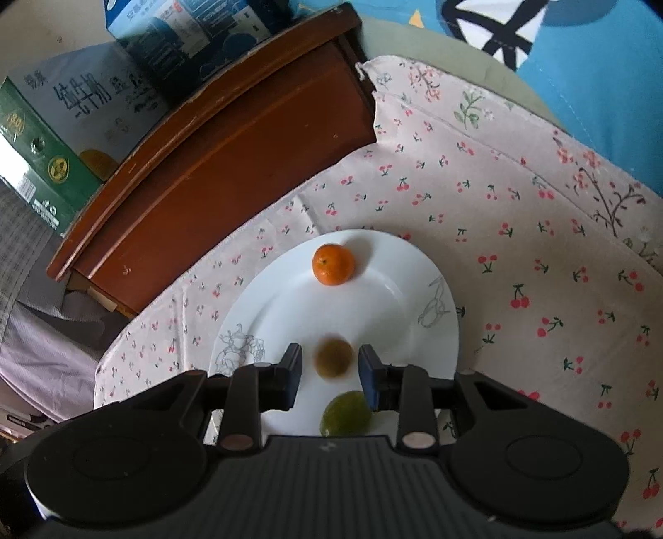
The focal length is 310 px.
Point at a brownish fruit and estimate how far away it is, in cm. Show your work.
Pixel: (334, 358)
Opposite edges: (329, 379), (337, 337)
Size in pixels = √((337 - 329)² + (379 - 337)²) = 43 px
Actual size ≈ 3.0 cm
Depth = focal length · actual size / size in pixels = 310 · 3.0 / 43 = 21.6 cm
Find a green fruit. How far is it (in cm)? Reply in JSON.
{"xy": [346, 414], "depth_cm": 16.0}
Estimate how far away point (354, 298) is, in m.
0.23
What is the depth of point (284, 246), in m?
0.32
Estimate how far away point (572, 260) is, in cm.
15.6
